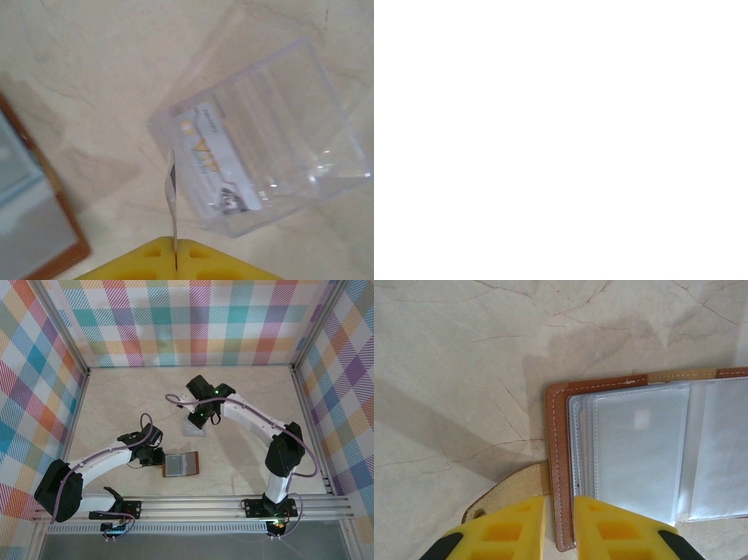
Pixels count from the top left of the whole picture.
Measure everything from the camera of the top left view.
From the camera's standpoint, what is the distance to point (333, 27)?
254mm

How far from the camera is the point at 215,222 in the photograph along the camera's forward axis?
25.2cm

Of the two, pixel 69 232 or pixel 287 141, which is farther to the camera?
pixel 287 141

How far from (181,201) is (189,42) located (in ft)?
0.44

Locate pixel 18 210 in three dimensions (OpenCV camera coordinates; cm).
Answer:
(-13.6, 5.7, 22.6)

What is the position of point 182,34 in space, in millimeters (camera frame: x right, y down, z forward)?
(-4, -88, 245)

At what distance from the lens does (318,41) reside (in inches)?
9.96

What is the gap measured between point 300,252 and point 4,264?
0.821 feet

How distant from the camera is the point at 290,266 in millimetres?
258

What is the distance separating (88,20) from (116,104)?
0.07m

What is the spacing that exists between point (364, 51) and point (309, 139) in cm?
8.8

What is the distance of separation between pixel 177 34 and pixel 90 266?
21.2 centimetres

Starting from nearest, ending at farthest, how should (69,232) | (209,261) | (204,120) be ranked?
(209,261) < (204,120) < (69,232)

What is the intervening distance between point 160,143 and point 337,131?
15.2 cm

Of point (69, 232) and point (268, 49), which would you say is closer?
point (69, 232)

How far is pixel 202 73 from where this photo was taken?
0.25m

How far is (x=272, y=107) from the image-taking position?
0.25m

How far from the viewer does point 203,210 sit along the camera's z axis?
25.1 centimetres

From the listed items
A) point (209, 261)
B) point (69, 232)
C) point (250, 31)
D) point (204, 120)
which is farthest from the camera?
point (250, 31)

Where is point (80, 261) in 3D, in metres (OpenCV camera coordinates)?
(-0.084, 0.096, 0.224)

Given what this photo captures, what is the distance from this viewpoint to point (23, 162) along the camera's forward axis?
0.23 meters

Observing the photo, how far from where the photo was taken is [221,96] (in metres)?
0.25

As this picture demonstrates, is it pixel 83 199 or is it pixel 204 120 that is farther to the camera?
pixel 83 199
